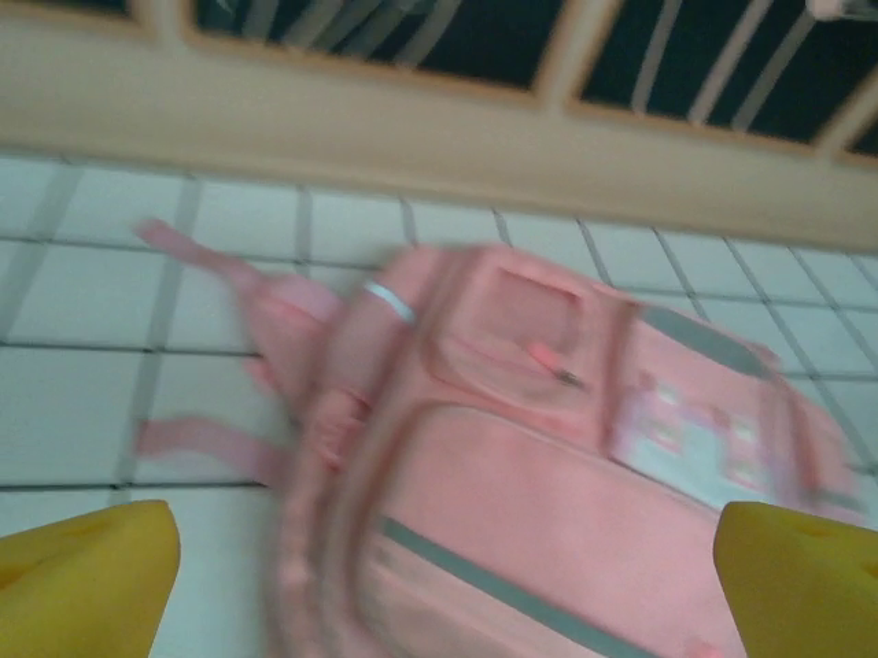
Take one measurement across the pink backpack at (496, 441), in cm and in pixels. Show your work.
Real size ≈ 49.8 cm
Edges: (140, 439), (843, 444)
Size in pixels = sqrt((843 - 140)^2 + (444 - 439)^2) = 703 px
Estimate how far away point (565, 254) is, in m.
0.562
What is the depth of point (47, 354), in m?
0.360
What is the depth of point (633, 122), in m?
0.560
